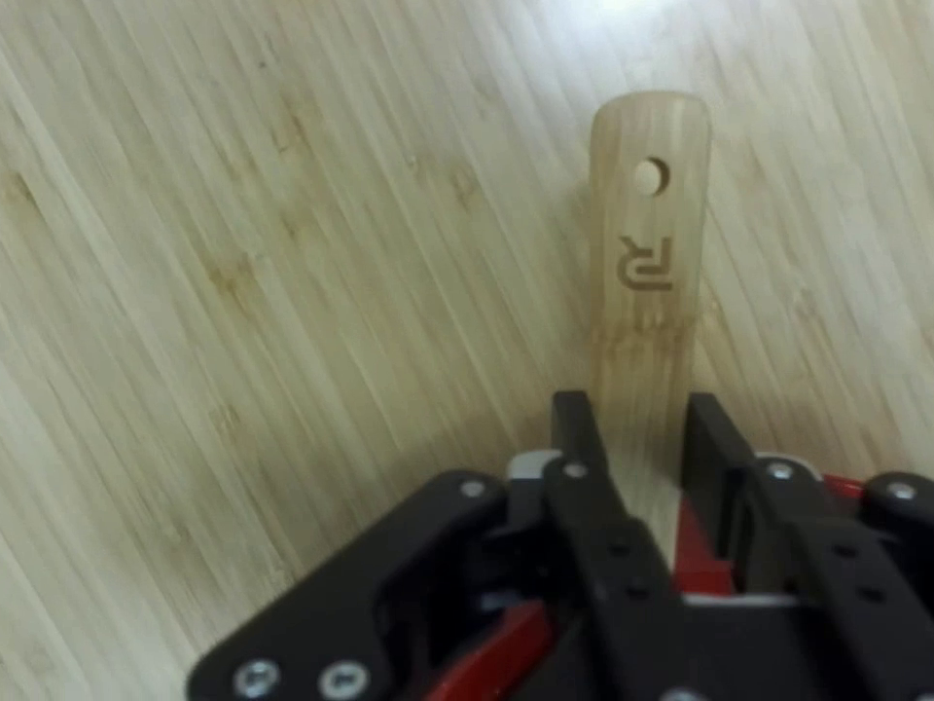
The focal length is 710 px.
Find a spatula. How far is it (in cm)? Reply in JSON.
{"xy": [645, 325], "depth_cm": 15.4}
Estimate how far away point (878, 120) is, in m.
0.19
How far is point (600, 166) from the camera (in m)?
0.14
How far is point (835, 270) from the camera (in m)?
0.20
